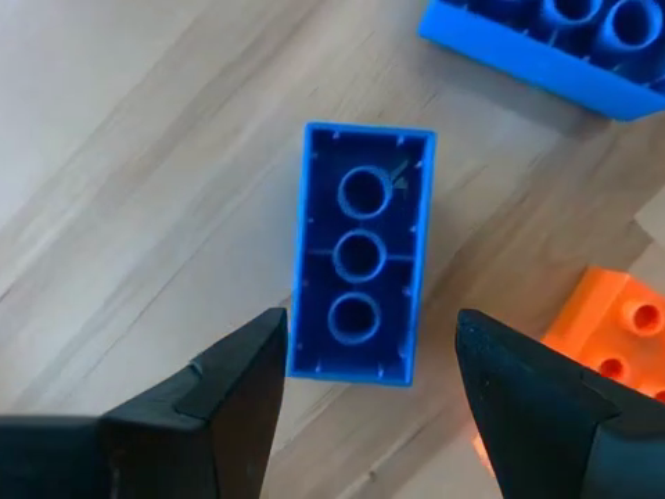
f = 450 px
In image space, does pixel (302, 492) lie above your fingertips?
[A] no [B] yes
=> [A]
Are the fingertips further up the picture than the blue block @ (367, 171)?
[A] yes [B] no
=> [B]
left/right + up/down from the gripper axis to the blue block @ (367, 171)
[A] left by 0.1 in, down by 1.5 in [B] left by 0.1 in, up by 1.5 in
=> [B]
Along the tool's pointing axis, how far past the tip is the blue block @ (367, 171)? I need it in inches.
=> 0.5 in
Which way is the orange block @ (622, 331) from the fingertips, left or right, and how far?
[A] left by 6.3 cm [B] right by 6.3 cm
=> [B]
